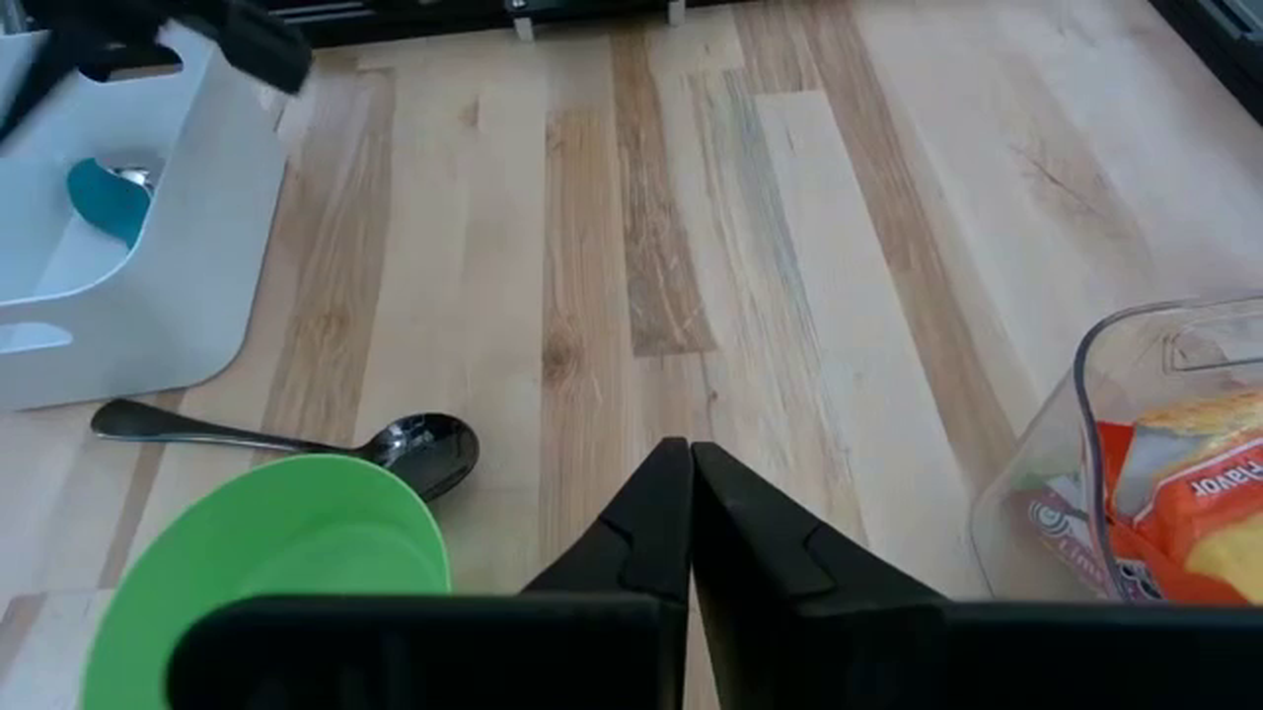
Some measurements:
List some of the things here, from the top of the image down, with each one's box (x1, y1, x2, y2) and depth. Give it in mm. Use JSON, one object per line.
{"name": "white plastic basket", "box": [0, 28, 284, 410], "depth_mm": 259}
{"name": "clear plastic container", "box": [971, 294, 1263, 602], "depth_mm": 237}
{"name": "orange snack bag", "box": [1099, 390, 1263, 604], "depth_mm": 179}
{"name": "black spoon", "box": [91, 400, 480, 501], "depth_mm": 257}
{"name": "green bowl", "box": [81, 456, 452, 710], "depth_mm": 256}

